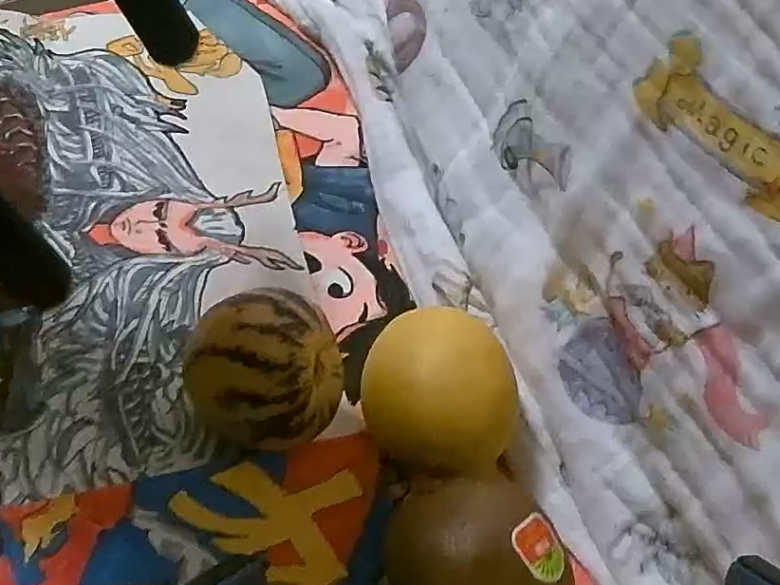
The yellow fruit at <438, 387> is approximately 55 mm in width.
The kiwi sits 208 mm from the camera.
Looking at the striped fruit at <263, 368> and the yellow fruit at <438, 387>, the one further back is the yellow fruit.
